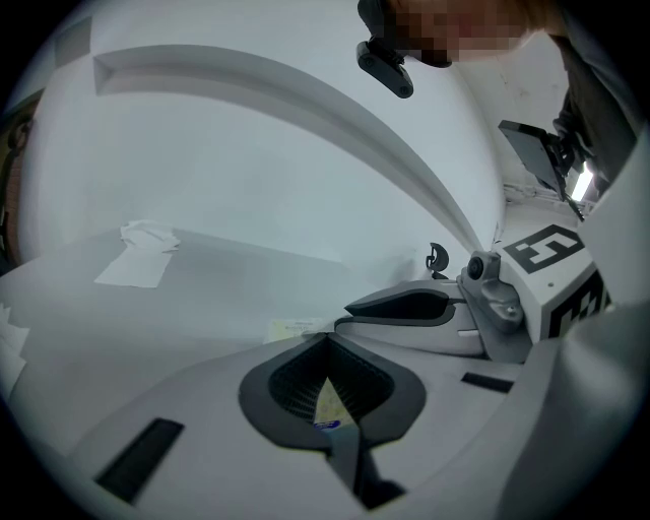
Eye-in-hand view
Q1. Tell me if the point at <207, 200> is nearer to the camera than 0.3 m.
A) Yes B) No
A1. B

Q2. depth of the point at <398, 124>
A) 0.149 m B) 0.595 m C) 0.375 m D) 0.236 m
A2. B

Q3. Depth to the point at <333, 191>, please.
A) 0.751 m B) 0.508 m C) 0.343 m D) 1.111 m
A3. A

Q4. Tell me the distance from the camera to the point at <340, 194>.
A) 0.770 m B) 1.245 m C) 2.012 m
A4. A

